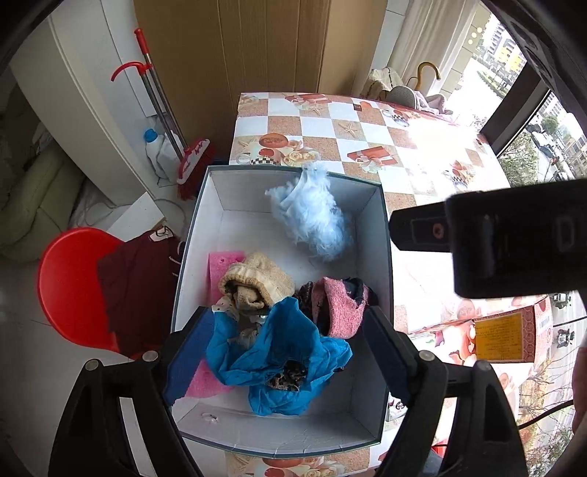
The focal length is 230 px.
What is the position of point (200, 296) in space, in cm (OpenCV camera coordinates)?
(-10.2, 5.4, 24.6)

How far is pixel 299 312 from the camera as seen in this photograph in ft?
0.572

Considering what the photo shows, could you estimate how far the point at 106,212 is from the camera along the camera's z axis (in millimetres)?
925

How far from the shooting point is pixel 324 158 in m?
0.371

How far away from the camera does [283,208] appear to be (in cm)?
22.5

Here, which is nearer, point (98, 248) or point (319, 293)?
point (319, 293)

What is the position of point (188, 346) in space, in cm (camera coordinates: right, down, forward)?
(-4.2, 4.1, 8.3)

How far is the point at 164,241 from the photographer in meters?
0.549

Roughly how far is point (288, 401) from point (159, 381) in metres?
0.178

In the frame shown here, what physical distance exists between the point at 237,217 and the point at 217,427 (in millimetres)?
276

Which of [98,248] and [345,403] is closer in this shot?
[345,403]

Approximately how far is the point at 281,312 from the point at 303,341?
30 millimetres

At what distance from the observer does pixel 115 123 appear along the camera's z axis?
0.554 metres

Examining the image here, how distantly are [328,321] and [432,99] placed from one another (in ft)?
3.047

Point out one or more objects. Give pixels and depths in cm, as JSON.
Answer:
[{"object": "blue cloth", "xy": [286, 352], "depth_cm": 19.5}, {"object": "white box", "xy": [382, 257], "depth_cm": 22.5}]

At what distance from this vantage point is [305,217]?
22.5 centimetres

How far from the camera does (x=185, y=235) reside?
0.897m

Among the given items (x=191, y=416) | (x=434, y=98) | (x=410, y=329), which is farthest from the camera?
(x=434, y=98)
